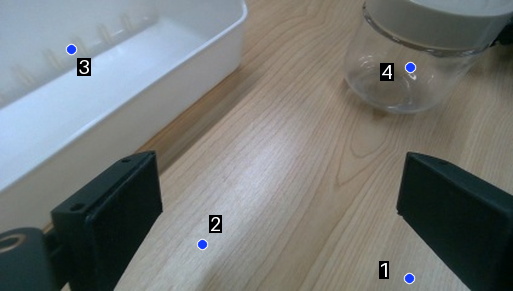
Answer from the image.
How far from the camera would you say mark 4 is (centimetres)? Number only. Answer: 16
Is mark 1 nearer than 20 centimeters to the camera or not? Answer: Yes.
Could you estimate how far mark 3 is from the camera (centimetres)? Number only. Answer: 23
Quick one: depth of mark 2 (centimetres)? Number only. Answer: 15
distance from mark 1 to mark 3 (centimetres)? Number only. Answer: 30
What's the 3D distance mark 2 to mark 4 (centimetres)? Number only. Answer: 17
